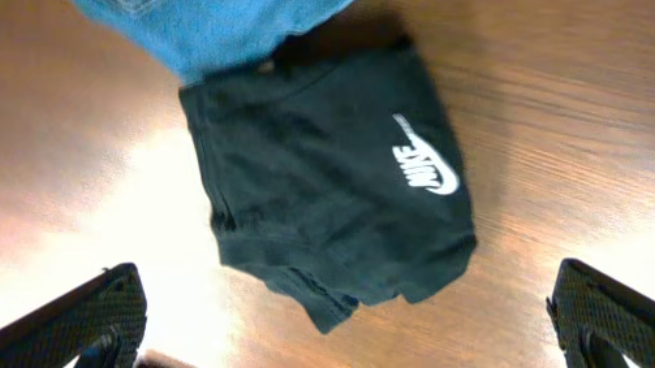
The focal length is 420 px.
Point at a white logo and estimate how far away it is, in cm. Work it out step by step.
Pixel: (427, 172)
Edge pixels: (402, 171), (431, 146)
Apparent size = sqrt((431 - 402)^2 + (171 - 146)^2) = 38 px
Real size ≈ 2.0 cm
Depth = focal length * real size / apparent size = 420 * 2.0 / 38 = 22.1 cm
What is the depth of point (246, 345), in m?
0.349
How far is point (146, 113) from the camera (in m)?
0.301
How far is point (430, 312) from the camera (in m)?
0.292
